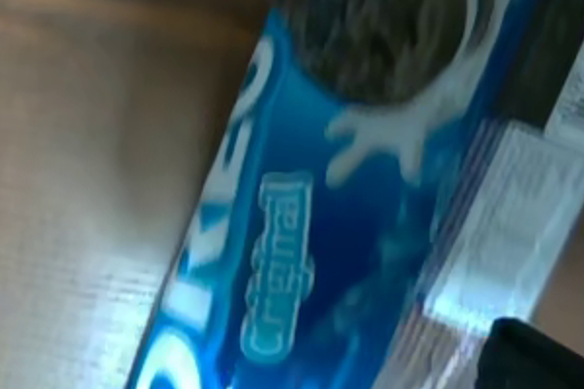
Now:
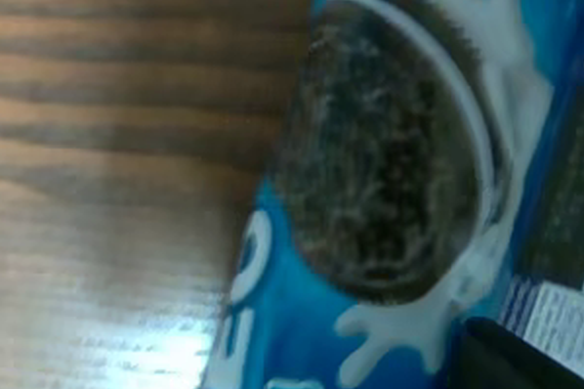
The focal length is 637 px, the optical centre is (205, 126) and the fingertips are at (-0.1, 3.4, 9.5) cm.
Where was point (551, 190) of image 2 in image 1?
[525, 44]
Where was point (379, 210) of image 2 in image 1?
[374, 28]
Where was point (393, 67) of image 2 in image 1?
out of view
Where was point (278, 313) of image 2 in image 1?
[275, 119]
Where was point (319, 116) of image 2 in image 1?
out of view
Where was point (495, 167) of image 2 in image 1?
out of view
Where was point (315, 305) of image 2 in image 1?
[309, 111]
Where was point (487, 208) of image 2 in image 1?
[469, 32]
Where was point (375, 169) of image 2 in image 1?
out of view
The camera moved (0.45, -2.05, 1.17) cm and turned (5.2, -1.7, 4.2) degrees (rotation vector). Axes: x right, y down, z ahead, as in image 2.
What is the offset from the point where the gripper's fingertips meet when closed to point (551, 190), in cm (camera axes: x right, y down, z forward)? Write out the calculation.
Same point in image 1: (525, 44)
Lens distortion: small
Without the rotation = (525, 44) rotated by (-5.2, 1.7, -4.2) degrees = (541, 77)
Disparity in y = 77 - 190 = -113 px
Pixels from centre = 77 - 126 = -49 px
Depth = (focal length * move down - pixels from centre * move ahead) / disparity = (637 * (-2.05) - (-49) * 1.17) / (-113) = (-1305.85 - (-57.33)) / (-113) = -1248.52 / (-113) = 11.0 cm
Right of the camera = (x - centre x) * depth / focal length = (551 - 205) * 11.0 / 637 = 6.0 cm
Down from the camera = (y - centre y) * depth / focal length = (190 - 126) * 11.0 / 637 = 1.1 cm
Offset = (right, down, depth) - fingertips = (6.0, 1.1, 11.0) - (-0.1, 3.4, 9.5) = (6.1, -2.3, 1.5) cm
Between the fingers? no
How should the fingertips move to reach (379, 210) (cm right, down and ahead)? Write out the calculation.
Same point in image 1: (374, 28)
Lens distortion: small
Without the rotation = (374, 28) rotated by (-5.2, 1.7, -4.2) degrees = (387, 73)
Disparity in y = 73 - 210 = -137 px
Pixels from centre = 73 - 126 = -53 px
Depth = (focal length * move down - pixels from centre * move ahead) / disparity = (637 * (-2.05) - (-53) * 1.17) / (-137) = (-1305.85 - (-62.01)) / (-137) = -1243.84 / (-137) = 9.1 cm
Right of the camera = (x - centre x) * depth / focal length = (379 - 205) * 9.1 / 637 = 2.5 cm
Down from the camera = (y - centre y) * depth / focal length = (210 - 126) * 9.1 / 637 = 1.2 cm
Offset = (right, down, depth) - fingertips = (2.5, 1.2, 9.1) - (-0.1, 3.4, 9.5) = (2.6, -2.2, -0.4) cm
Between the fingers? no
